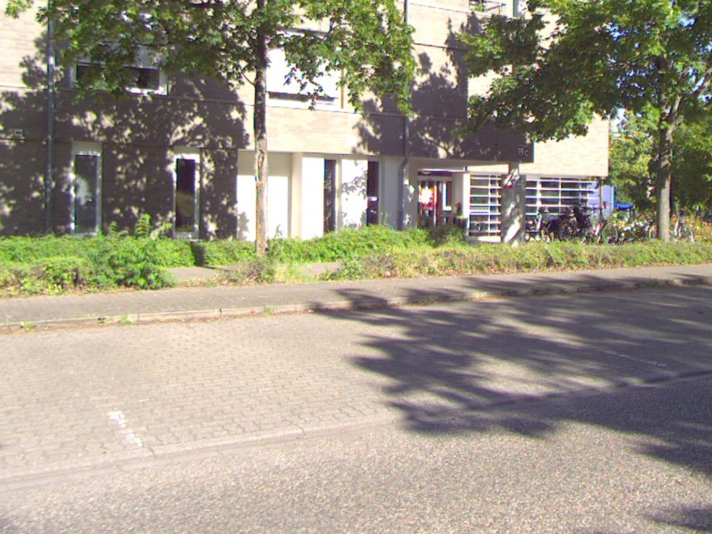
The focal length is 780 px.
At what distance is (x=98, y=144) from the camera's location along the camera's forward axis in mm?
16577

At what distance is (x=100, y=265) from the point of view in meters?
11.1

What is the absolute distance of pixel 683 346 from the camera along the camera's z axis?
7990mm

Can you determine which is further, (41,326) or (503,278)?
(503,278)

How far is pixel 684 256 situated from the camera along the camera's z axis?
16424 millimetres

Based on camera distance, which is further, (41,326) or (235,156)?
(235,156)

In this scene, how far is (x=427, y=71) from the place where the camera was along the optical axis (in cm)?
2030

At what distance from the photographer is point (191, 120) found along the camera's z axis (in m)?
17.4

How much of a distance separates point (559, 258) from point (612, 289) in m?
3.35

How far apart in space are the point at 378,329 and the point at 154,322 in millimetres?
2557

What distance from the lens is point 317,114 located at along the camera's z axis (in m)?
18.9

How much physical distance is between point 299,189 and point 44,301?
10.1 metres

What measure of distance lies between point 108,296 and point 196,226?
26.3 feet

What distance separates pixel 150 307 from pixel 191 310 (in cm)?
48

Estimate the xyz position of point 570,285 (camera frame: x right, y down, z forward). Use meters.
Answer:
(3.42, 0.27, 12.47)

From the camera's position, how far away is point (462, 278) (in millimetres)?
12195

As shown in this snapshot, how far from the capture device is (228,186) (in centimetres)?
1800

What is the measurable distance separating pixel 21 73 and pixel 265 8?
6.68 meters

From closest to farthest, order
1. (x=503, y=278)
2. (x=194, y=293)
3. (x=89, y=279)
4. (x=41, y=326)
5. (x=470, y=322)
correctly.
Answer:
(x=41, y=326) < (x=470, y=322) < (x=194, y=293) < (x=89, y=279) < (x=503, y=278)

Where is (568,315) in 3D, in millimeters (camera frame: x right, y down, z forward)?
(2634, 562, 9726)

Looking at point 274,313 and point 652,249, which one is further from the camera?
point 652,249

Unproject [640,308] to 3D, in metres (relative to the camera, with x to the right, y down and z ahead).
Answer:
(3.73, 0.52, 10.27)

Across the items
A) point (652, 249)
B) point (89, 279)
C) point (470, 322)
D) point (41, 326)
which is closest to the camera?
point (41, 326)
